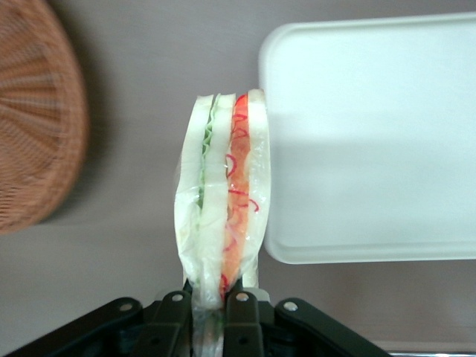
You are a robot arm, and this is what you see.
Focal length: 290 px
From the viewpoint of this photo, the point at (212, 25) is 28.6 cm away.
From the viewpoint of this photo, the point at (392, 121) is 30.7 cm away.
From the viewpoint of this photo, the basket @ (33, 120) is 30.6 cm away.
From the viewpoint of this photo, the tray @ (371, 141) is 31.5 cm away.
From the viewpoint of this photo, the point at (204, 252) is 13.9 cm away.
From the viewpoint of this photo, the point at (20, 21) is 27.6 cm away.
